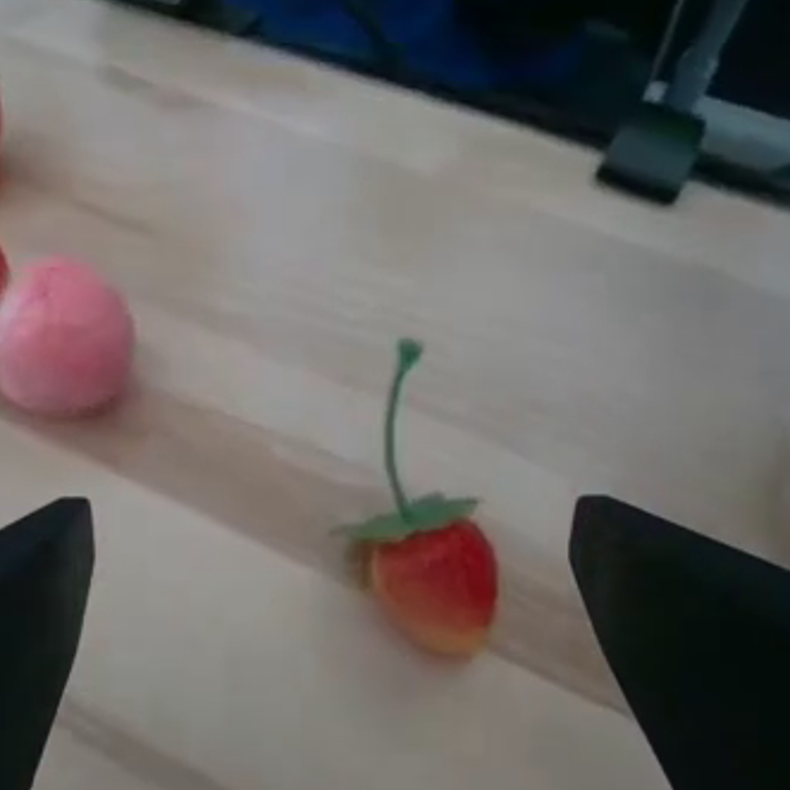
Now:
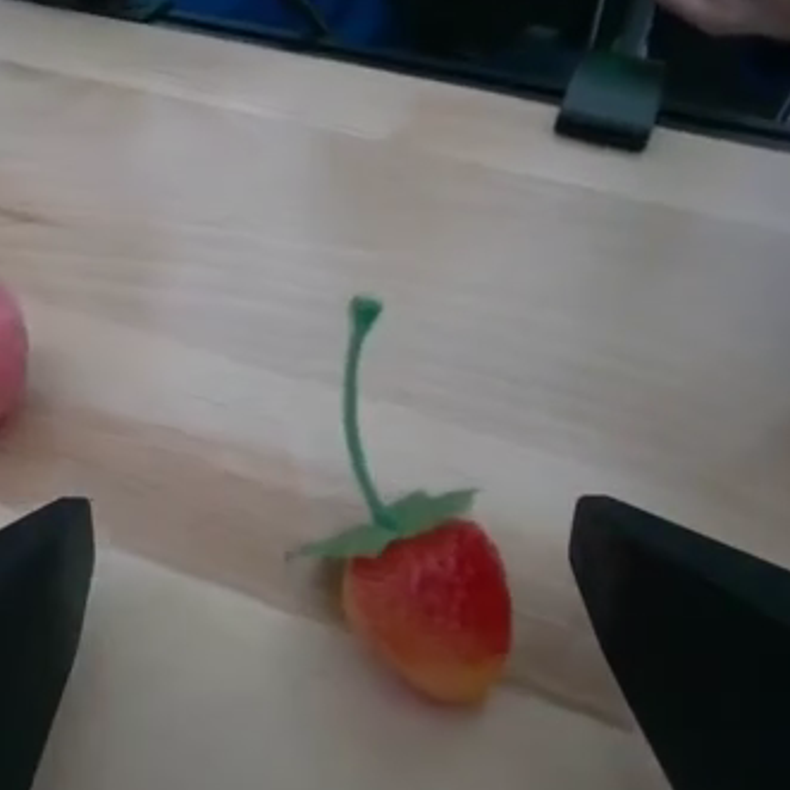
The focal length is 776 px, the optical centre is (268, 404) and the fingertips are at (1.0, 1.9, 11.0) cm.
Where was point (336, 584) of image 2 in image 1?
[365, 559]
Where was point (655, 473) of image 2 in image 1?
[632, 491]
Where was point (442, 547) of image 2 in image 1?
[450, 541]
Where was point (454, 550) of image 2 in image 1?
[459, 543]
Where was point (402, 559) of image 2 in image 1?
[418, 546]
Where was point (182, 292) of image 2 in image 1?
[258, 303]
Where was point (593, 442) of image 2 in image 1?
[583, 462]
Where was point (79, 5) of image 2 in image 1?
[180, 13]
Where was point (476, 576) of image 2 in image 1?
[473, 565]
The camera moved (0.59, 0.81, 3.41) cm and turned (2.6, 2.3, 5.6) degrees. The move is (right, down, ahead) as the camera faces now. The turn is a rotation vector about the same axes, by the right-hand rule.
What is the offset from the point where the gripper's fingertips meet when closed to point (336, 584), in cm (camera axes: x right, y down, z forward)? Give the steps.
Same point in image 1: (365, 559)
Lens distortion: small
With the camera's turn undone = (365, 559) rotated by (-2.6, -2.3, -5.6) degrees = (351, 586)
Parallax in x = 351 - 336 = 15 px
Pixels from centre = 351 - 268 = 83 px
Depth = (focal length · move right - pixels from centre · move ahead) / parallax = (776 · 0.59 - 83 · 3.41) / 15 = (457.84 - 283.03) / 15 = 174.81 / 15 = 11.7 cm
Right of the camera = (x - centre x) · depth / focal length = (336 - 268) · 11.7 / 776 = 1.0 cm
Down from the camera = (y - centre y) · depth / focal length = (584 - 404) · 11.7 / 776 = 2.7 cm
Offset = (right, down, depth) - fingertips = (1.0, 2.7, 11.7) - (1.0, 1.9, 11.0) = (0.0, 0.8, 0.7) cm
Between the fingers? maybe
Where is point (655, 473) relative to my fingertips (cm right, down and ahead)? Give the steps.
Same point in image 1: (632, 491)
Lens distortion: small
With the camera's turn undone = (632, 491) rotated by (-2.6, -2.3, -5.6) degrees = (605, 491)
Parallax in x = 605 - 655 = -50 px
Pixels from centre = 605 - 268 = 337 px
Depth = (focal length · move right - pixels from centre · move ahead) / parallax = (776 · 0.59 - 337 · 3.41) / (-50) = (457.84 - 1149.17) / (-50) = -691.33 / (-50) = 13.8 cm
Right of the camera = (x - centre x) · depth / focal length = (655 - 268) · 13.8 / 776 = 6.9 cm
Down from the camera = (y - centre y) · depth / focal length = (473 - 404) · 13.8 / 776 = 1.2 cm
Offset = (right, down, depth) - fingertips = (6.9, 1.2, 13.8) - (1.0, 1.9, 11.0) = (5.9, -0.7, 2.8) cm
Between the fingers? no
